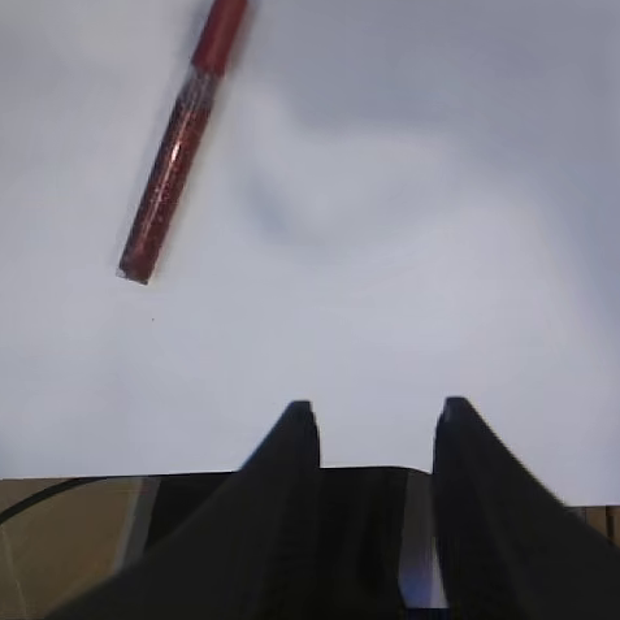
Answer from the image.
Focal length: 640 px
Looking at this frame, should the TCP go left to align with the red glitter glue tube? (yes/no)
yes
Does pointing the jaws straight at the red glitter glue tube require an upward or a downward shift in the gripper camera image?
up
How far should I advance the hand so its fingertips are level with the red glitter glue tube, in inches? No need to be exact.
roughly 7 in
